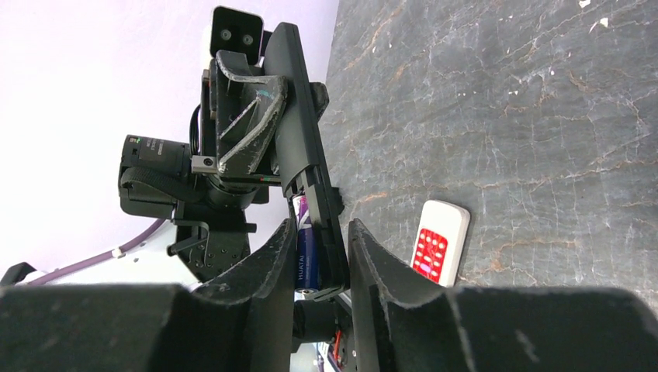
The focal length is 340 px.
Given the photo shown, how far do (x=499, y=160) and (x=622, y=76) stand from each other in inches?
4.01

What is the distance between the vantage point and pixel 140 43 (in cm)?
62.3

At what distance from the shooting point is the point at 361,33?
57.1 cm

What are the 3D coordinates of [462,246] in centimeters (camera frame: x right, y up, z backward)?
(13.1, -5.8, -32.4)

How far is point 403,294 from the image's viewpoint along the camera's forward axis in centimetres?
6.9

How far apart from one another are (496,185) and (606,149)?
0.087 meters

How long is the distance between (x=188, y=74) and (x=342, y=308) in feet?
1.740

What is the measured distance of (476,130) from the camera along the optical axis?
0.327 m

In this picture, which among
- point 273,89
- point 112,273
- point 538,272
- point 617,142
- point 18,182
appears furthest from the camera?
point 18,182

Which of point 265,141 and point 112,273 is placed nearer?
point 265,141

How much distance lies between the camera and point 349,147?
0.565m

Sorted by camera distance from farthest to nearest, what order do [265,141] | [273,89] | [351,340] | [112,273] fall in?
1. [351,340]
2. [112,273]
3. [265,141]
4. [273,89]

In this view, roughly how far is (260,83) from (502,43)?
0.814ft

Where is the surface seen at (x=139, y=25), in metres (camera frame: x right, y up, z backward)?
(-0.350, 0.302, -0.618)

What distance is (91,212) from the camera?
63.3cm

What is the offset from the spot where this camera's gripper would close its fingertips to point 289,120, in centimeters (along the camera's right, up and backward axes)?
(-1.8, 5.1, -2.1)

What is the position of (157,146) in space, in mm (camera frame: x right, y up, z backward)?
(-144, 34, -284)

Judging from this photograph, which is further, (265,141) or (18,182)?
(18,182)

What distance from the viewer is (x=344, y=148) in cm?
58.0

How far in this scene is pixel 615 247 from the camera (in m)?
0.213

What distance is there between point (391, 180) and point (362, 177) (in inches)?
2.97

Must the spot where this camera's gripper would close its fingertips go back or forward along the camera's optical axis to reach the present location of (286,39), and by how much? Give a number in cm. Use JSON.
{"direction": "forward", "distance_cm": 3.3}

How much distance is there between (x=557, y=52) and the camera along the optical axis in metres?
0.263

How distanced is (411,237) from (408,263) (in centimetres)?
3.1

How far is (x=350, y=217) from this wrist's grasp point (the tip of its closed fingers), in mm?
386

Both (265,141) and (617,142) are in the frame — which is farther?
(617,142)

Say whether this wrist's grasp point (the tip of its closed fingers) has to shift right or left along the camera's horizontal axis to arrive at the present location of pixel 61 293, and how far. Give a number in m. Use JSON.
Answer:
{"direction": "left", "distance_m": 0.026}
